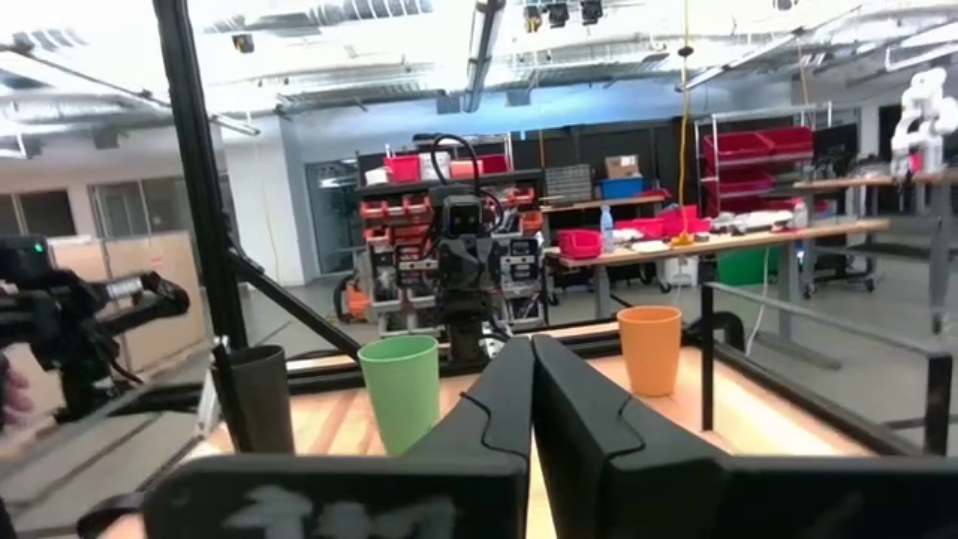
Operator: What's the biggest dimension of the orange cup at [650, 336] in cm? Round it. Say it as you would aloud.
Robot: twelve centimetres
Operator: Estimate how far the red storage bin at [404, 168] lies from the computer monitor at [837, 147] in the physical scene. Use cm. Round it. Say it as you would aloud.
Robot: three hundred forty-seven centimetres
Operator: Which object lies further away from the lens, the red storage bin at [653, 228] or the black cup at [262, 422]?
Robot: the red storage bin
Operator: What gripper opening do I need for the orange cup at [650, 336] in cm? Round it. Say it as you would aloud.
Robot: seven centimetres
